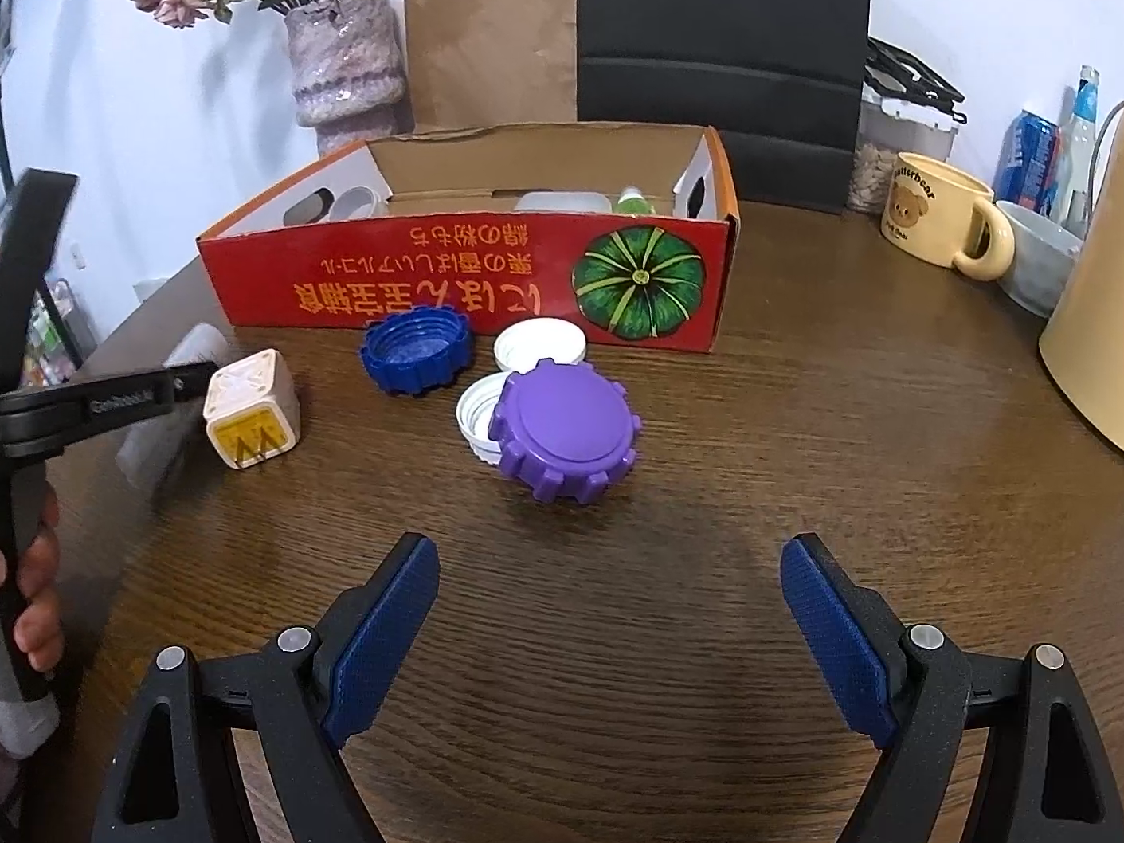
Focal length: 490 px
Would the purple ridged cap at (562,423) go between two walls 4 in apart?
yes
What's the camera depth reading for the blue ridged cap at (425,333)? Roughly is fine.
About 9 in.
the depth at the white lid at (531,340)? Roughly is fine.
The white lid at (531,340) sits about 8 in away.
